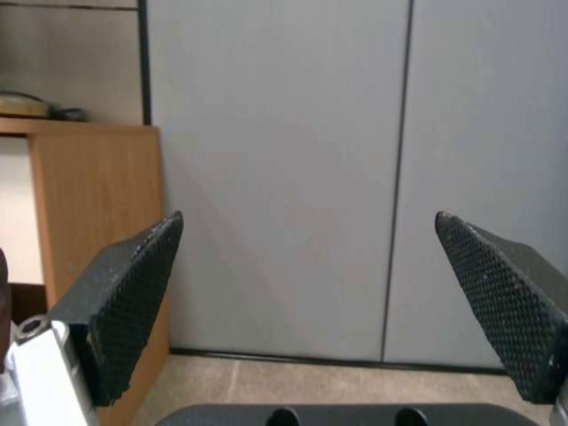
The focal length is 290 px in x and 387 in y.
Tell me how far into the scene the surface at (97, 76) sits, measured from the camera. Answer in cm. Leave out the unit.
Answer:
61.7
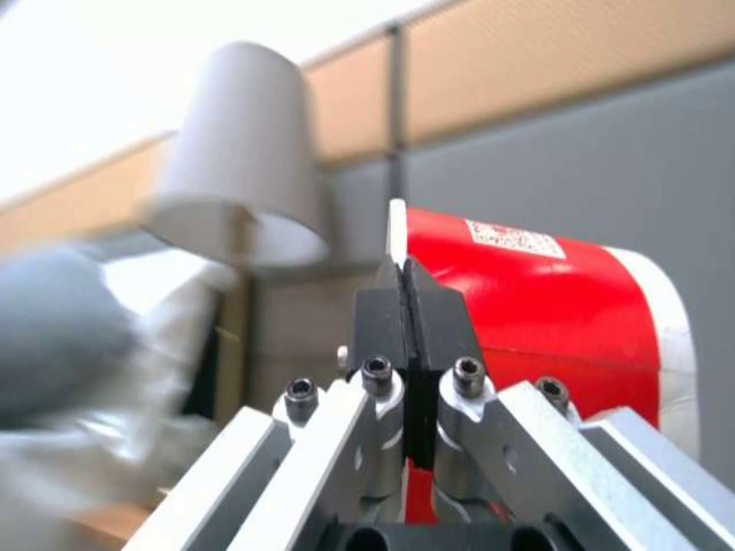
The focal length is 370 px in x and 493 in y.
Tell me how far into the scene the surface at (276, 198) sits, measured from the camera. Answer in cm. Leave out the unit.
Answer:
54.7
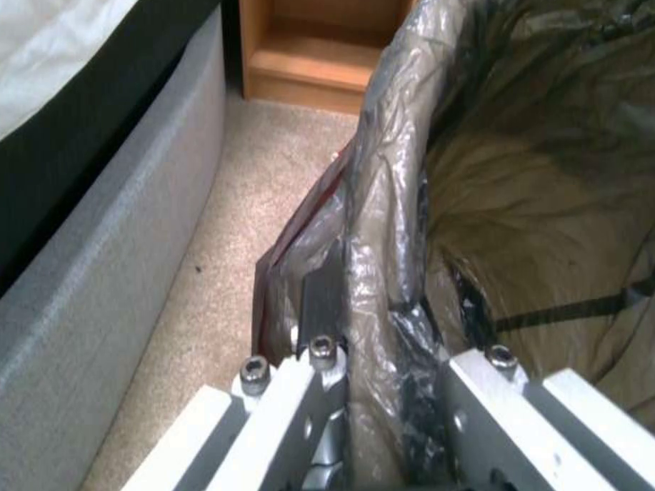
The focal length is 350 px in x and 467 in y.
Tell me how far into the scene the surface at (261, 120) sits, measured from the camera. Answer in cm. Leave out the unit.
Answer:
86.6
